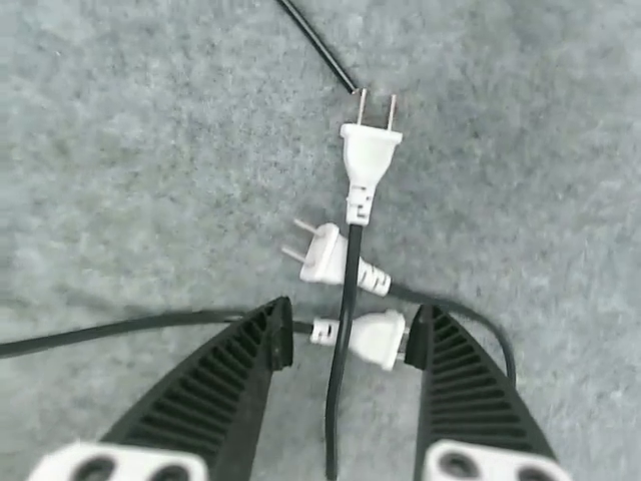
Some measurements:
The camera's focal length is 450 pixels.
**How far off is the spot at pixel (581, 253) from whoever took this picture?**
21.8 centimeters.

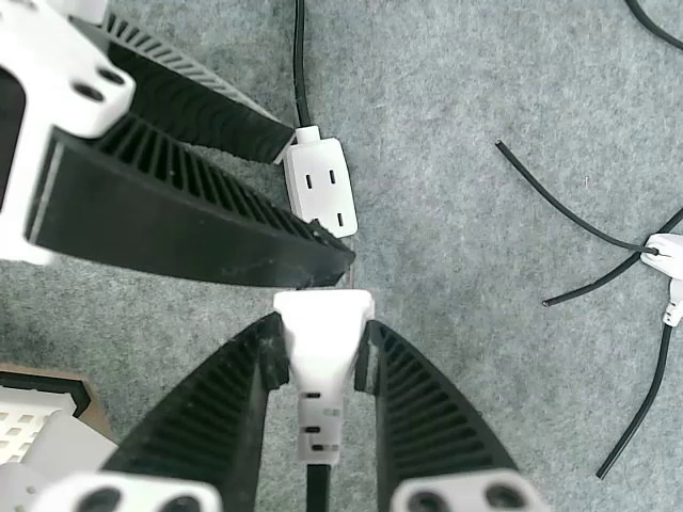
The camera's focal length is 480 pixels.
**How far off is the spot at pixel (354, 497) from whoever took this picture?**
30.7 centimeters.

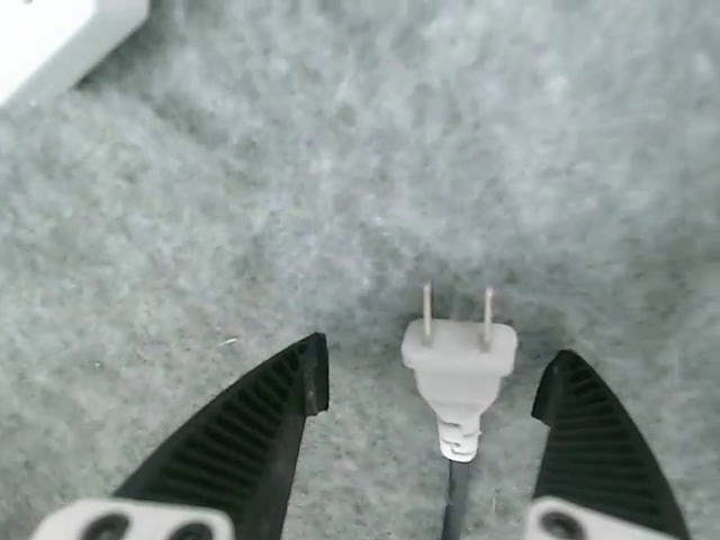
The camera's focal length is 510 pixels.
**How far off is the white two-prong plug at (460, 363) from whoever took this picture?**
12.1 centimeters.

